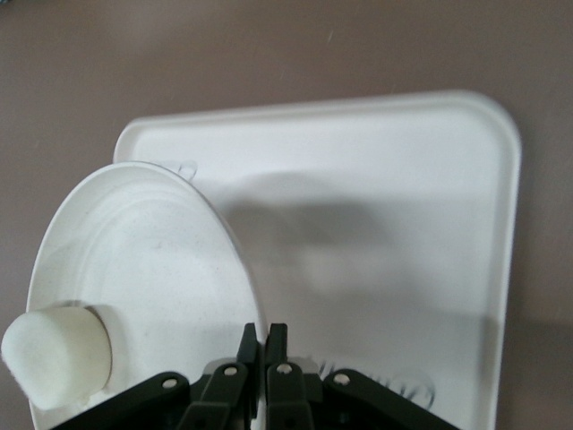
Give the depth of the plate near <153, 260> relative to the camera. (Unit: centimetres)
20.6 cm
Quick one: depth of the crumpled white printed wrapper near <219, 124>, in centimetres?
not in this picture
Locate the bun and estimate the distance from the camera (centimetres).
<56, 357>, 19.8 cm
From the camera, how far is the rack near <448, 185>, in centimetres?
no rack in this image
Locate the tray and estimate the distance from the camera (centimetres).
<403, 216>, 19.8 cm
